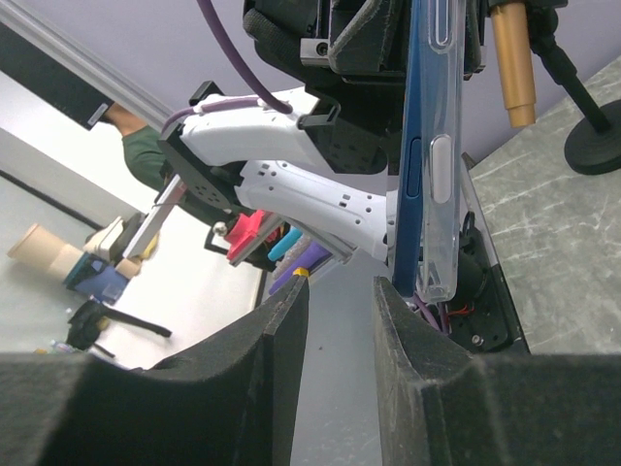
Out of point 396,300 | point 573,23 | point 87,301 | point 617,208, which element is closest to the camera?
point 396,300

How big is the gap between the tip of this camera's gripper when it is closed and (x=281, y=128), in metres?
0.236

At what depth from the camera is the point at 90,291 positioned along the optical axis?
2.639 metres

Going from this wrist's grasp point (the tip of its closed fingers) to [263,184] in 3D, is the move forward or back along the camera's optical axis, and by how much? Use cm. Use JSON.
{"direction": "forward", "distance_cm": 34.1}

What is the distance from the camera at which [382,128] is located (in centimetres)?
29.3

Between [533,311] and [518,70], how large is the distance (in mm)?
255

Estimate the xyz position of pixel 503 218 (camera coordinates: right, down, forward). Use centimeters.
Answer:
(26.8, -2.0, 56.0)

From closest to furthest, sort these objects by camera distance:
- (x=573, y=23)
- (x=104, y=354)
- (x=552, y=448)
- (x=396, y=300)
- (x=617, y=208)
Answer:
(x=552, y=448), (x=396, y=300), (x=617, y=208), (x=573, y=23), (x=104, y=354)

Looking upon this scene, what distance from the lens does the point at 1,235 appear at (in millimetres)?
2703

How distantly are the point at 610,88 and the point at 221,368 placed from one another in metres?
0.661

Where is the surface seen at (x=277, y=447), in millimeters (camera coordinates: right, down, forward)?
(-7, 48, 96)

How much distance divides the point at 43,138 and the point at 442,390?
336.7 centimetres

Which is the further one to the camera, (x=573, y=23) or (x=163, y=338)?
(x=163, y=338)

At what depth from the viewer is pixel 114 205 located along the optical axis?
302.0 centimetres

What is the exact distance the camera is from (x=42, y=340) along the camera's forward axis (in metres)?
2.499

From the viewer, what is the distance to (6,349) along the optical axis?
238.8 cm

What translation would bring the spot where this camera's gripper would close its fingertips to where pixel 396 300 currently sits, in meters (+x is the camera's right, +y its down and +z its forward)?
(0.013, 0.000, -0.037)

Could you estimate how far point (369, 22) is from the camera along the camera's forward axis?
15.0 centimetres

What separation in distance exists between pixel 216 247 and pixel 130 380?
175.3 cm

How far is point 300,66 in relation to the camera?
0.921 feet

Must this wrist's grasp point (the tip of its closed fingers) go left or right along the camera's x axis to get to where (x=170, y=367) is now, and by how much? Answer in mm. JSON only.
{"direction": "left", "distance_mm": 33}

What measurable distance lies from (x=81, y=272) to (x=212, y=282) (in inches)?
31.37

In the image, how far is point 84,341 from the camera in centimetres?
244.4

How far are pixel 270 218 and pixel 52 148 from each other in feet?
7.188

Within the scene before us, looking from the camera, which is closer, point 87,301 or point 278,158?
point 278,158

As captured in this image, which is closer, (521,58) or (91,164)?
(521,58)

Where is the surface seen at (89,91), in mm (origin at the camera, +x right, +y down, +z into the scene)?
(-406, -262, 821)
